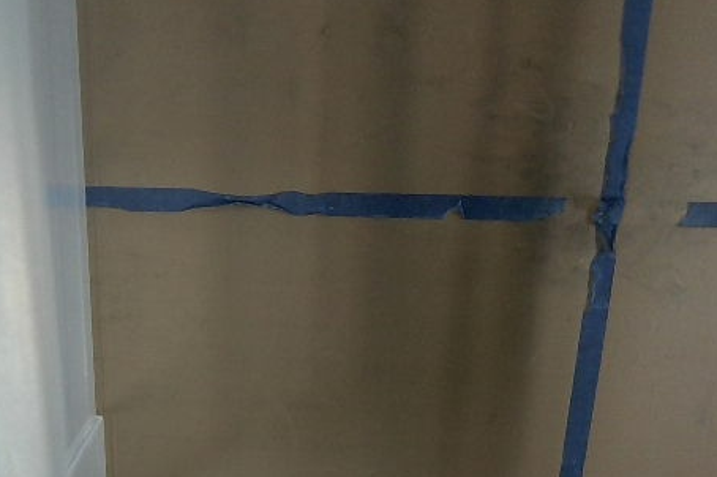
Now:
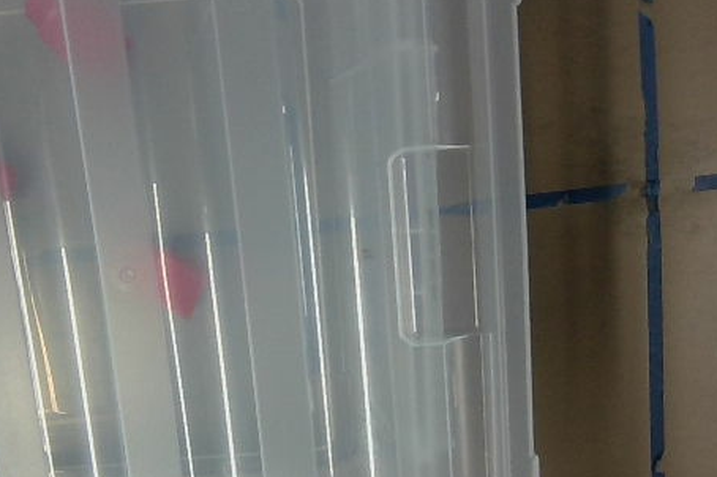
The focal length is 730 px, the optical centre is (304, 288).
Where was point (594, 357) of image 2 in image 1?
[472, 459]
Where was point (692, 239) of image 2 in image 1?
[664, 304]
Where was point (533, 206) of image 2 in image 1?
[401, 213]
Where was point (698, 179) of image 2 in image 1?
[694, 207]
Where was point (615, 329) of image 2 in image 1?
[511, 423]
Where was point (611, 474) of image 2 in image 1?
out of view
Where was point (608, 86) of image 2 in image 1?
[560, 22]
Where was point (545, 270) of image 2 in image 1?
[410, 319]
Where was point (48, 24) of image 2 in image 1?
out of view
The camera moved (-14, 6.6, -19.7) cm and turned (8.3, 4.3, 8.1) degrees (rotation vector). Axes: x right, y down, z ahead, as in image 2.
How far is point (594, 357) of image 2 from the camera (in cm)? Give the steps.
Same point in image 1: (472, 459)
Lens distortion: small
With the camera's turn undone = (472, 459) rotated by (-8.3, -4.3, -8.1) degrees = (452, 548)
Parallax in y = 548 - 357 = 191 px
Pixels from centre = 548 - 288 = 260 px
Depth = (focal length · move down - pixels from centre · move ahead) / parallax = (730 · 6.6 - 260 · (-19.7)) / 191 = (4818 - (-5122)) / 191 = 9940 / 191 = 52.0 cm
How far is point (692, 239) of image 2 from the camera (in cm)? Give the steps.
Same point in image 1: (664, 304)
Lens distortion: small
With the camera's turn undone = (664, 304) rotated by (-8.3, -4.3, -8.1) degrees = (607, 362)
Parallax in y = 362 - 239 = 123 px
Pixels from centre = 362 - 288 = 74 px
Depth = (focal length · move down - pixels from centre · move ahead) / parallax = (730 · 6.6 - 74 · (-19.7)) / 123 = (4818 - (-1457.8)) / 123 = 6275.8 / 123 = 51.0 cm
